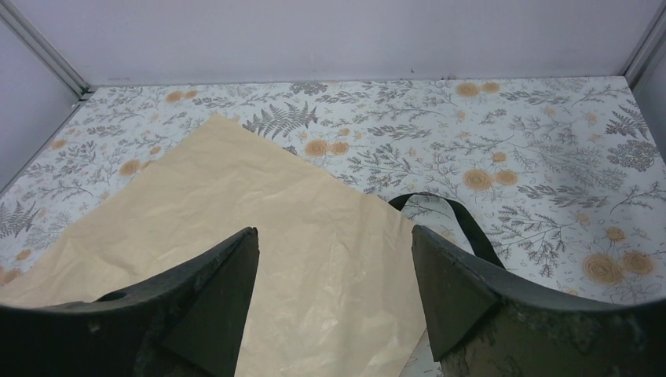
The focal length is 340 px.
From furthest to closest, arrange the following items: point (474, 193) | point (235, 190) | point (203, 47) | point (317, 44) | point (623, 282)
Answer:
point (203, 47)
point (317, 44)
point (235, 190)
point (474, 193)
point (623, 282)

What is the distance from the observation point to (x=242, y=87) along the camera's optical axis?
2.373 ft

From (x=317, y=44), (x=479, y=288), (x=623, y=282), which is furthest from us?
(x=317, y=44)

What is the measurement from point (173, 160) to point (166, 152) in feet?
0.105

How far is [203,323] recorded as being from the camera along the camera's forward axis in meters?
0.090

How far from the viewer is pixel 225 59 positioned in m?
0.714

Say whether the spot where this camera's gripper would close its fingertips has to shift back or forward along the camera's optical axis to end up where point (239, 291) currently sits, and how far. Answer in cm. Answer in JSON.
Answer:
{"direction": "back", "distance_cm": 2.8}

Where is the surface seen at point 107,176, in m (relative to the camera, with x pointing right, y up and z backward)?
(-0.427, 0.030, -0.629)

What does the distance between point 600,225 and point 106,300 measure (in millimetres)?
520

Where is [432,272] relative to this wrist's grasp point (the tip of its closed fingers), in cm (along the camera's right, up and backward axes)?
(3.5, -1.0, 3.0)

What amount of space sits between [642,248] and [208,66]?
80.3 centimetres

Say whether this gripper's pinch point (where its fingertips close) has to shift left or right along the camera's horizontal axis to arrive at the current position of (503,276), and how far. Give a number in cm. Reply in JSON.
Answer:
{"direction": "right", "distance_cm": 4.6}

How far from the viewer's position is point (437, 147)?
0.542 m

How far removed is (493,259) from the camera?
0.414 m

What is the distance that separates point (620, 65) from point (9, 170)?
1.225 metres

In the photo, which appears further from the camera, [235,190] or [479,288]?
[235,190]

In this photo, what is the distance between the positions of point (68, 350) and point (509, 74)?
0.716 metres

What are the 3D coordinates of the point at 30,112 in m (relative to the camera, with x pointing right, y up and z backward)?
(-0.703, 0.183, -0.771)

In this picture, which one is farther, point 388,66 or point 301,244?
point 388,66

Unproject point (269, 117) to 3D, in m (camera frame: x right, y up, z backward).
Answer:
(-0.127, 0.143, -0.650)

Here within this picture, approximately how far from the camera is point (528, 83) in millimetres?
592

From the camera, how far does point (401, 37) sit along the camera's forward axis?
605 millimetres

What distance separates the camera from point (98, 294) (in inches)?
18.78

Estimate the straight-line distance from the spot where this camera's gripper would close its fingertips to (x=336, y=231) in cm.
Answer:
32.9

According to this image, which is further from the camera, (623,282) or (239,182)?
(239,182)

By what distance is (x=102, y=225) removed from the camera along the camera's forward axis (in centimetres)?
55.5

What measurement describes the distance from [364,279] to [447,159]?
0.758 ft
